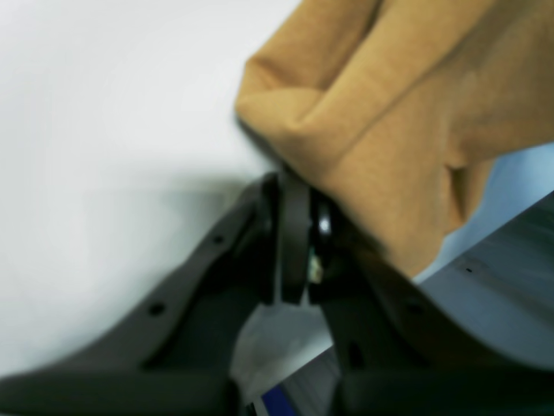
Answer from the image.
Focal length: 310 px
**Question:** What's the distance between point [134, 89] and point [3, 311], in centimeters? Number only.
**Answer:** 8.8

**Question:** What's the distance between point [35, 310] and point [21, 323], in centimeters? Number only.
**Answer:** 0.7

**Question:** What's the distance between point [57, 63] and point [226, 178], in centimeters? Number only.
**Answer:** 6.1

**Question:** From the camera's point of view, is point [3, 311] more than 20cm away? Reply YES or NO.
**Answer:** NO

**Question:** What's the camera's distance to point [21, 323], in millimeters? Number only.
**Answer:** 114

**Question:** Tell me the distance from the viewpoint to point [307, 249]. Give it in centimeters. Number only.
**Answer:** 9.4

